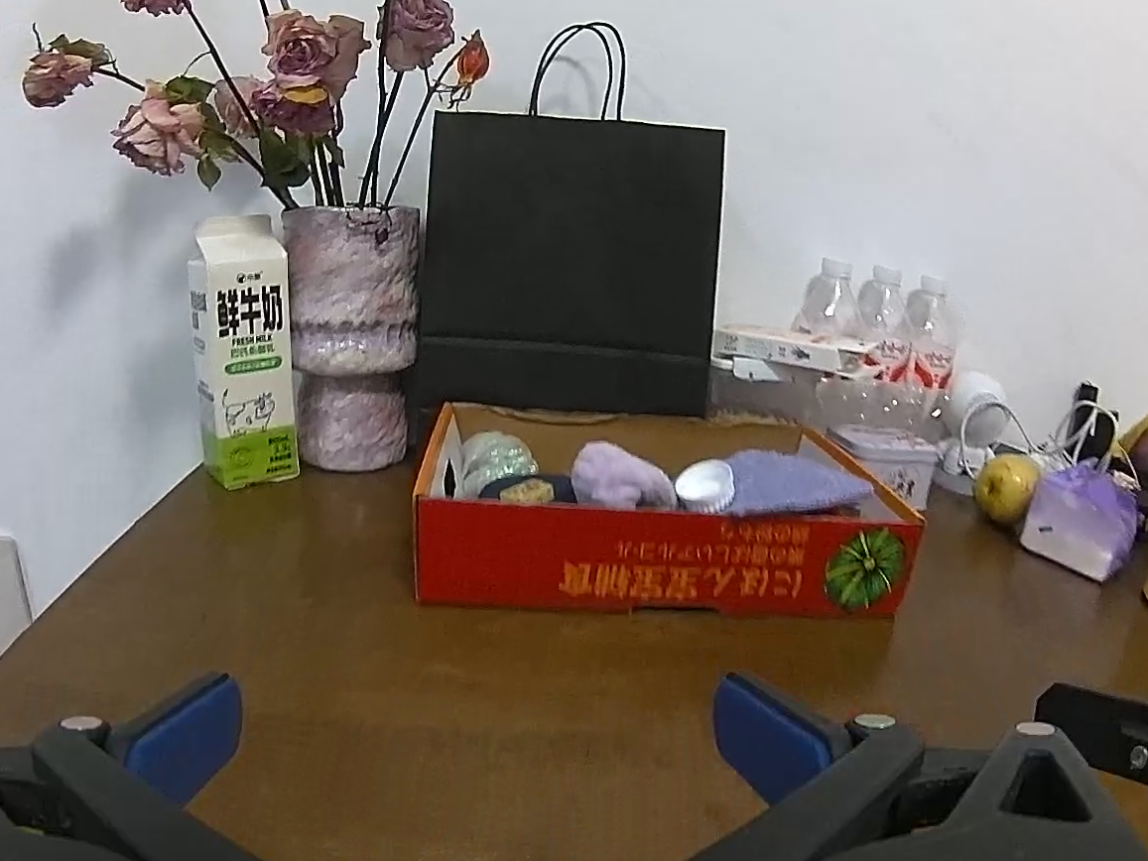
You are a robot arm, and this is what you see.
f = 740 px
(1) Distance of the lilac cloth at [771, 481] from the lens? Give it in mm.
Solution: 451
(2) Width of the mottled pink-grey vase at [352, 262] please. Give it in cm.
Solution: 10.7
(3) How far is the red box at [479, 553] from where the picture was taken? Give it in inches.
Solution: 16.9
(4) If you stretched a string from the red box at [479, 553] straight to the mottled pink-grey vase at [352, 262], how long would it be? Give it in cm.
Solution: 29.9
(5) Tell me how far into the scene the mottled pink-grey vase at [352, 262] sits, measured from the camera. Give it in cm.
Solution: 59.1
